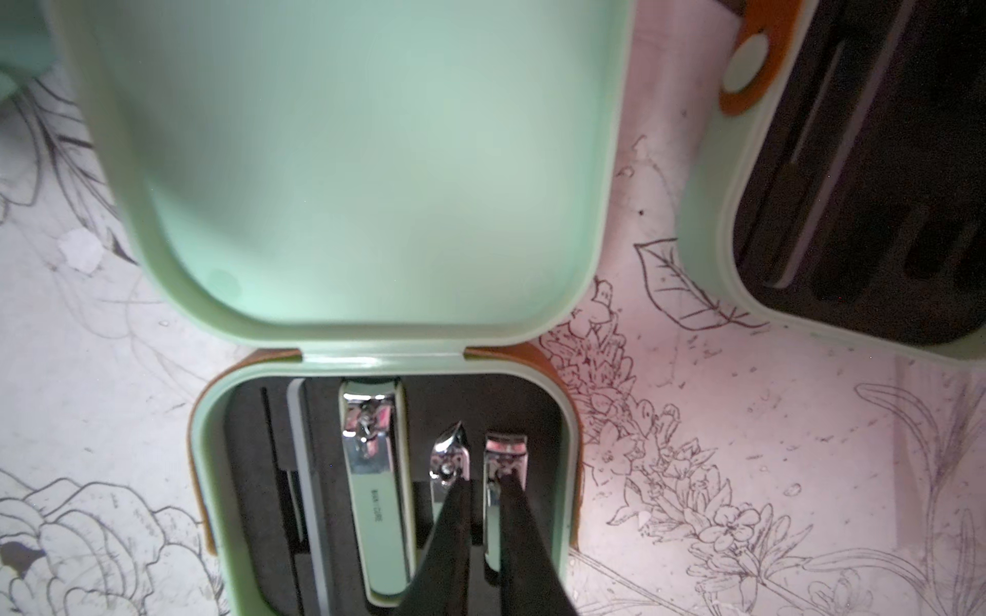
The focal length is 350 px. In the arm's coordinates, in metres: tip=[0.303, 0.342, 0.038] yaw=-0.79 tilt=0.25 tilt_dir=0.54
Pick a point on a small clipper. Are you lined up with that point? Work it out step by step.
Small clipper: pixel (371, 403)
Going straight down, the gripper lands at: (485, 469)
Gap right in the image ≈ -0.033 m
Gap up in the image ≈ 0.022 m
Image right, in the arm's axes = (cos(yaw), sin(yaw)) = (cos(-0.79), sin(-0.79)) = (0.704, -0.710)
Image up, in the arm's axes = (-sin(yaw), cos(yaw)) = (0.710, 0.704)
Move = gap right · image right + gap up · image up = -0.033 · (0.704, -0.710) + 0.022 · (0.710, 0.704) = (-0.008, 0.039) m
Goal = tip + move = (0.303, 0.342) + (-0.008, 0.039) = (0.295, 0.381) m
Distance to move = √((-0.008)² + 0.039²) = 0.040 m
Lined up (within 0.02 m)? 0.040 ≥ 0.02, so no
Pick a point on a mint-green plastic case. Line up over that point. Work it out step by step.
Mint-green plastic case: pixel (357, 161)
Going straight down, the gripper lands at: (485, 469)
Gap right in the image ≈ -0.029 m
Gap up in the image ≈ 0.081 m
Image right, in the arm's axes = (cos(yaw), sin(yaw)) = (cos(-0.79), sin(-0.79)) = (0.704, -0.710)
Image up, in the arm's axes = (-sin(yaw), cos(yaw)) = (0.710, 0.704)
Move = gap right · image right + gap up · image up = -0.029 · (0.704, -0.710) + 0.081 · (0.710, 0.704) = (0.037, 0.078) m
Goal = tip + move = (0.303, 0.342) + (0.037, 0.078) = (0.340, 0.420) m
Distance to move = √(0.037² + 0.078²) = 0.086 m
Lined up already (within 0.02 m)? 0.086 ≥ 0.02, so no
